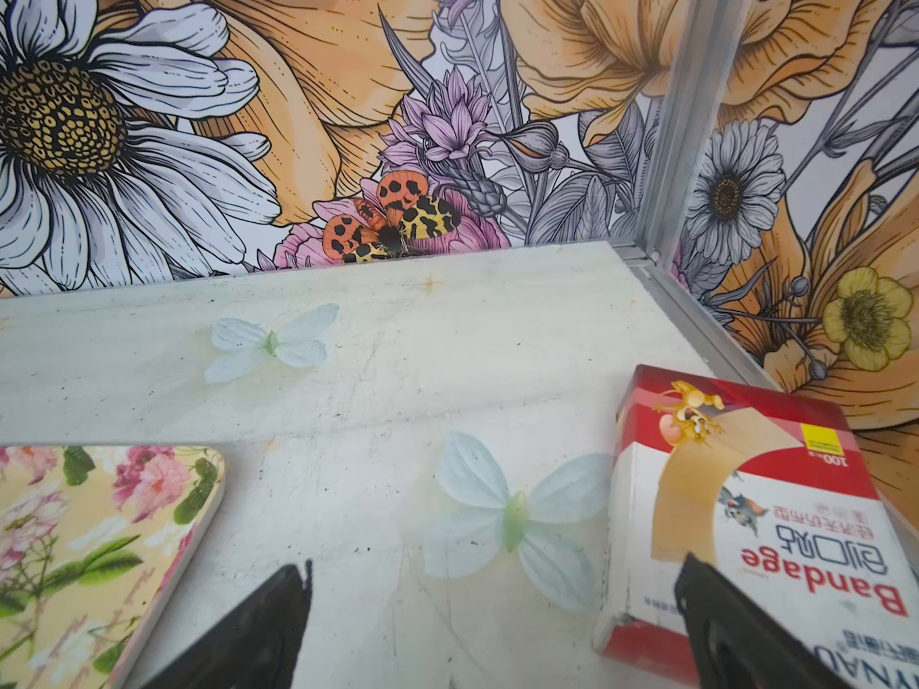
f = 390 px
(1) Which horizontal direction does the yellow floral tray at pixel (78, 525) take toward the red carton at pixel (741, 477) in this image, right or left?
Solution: Right
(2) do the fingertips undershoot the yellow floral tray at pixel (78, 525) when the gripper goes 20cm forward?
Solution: No
